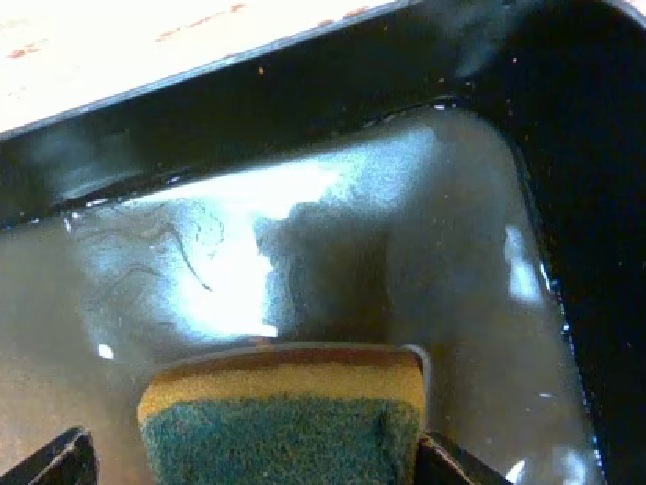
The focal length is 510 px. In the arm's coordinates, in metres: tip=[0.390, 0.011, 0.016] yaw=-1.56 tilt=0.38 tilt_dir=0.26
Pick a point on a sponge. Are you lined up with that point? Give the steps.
Sponge: pixel (281, 427)
Where the gripper would land: (250, 458)
Gap right in the picture ≈ 0.006 m
Gap up in the picture ≈ 0.009 m
Picture right, in the arm's axes = (cos(yaw), sin(yaw)) = (cos(-1.56), sin(-1.56)) = (0.011, -1.000)
Picture up, in the arm's axes = (-sin(yaw), cos(yaw)) = (1.000, 0.011)
Move = gap right * picture right + gap up * picture up = 0.006 * (0.011, -1.000) + 0.009 * (1.000, 0.011) = (0.009, -0.006) m
New position = tip + move = (0.390, 0.011) + (0.009, -0.006) = (0.399, 0.005) m
Length of the move = sqrt(0.009^2 + (-0.006)^2) = 0.011 m
Lined up (within 0.02 m)? 0.011 < 0.02, so yes
